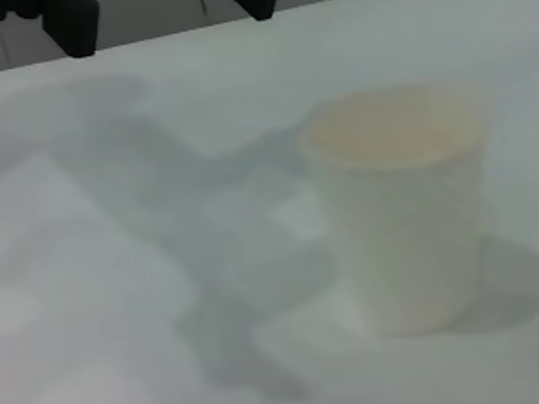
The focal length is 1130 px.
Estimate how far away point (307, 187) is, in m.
0.562
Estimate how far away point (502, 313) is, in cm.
45.6
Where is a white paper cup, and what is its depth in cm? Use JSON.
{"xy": [422, 191], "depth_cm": 40.7}
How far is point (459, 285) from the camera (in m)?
0.444
